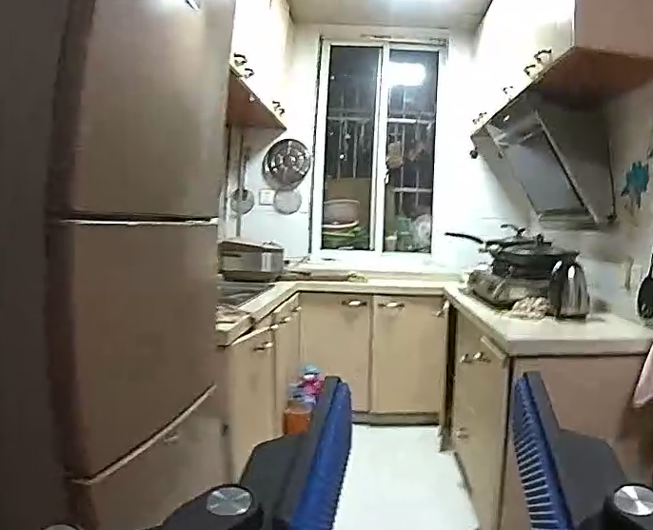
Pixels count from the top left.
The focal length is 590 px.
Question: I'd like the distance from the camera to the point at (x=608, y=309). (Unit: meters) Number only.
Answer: 2.16

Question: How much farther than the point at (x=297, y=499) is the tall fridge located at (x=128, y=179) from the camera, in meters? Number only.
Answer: 0.75

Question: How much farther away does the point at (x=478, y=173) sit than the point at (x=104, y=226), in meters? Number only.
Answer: 2.71

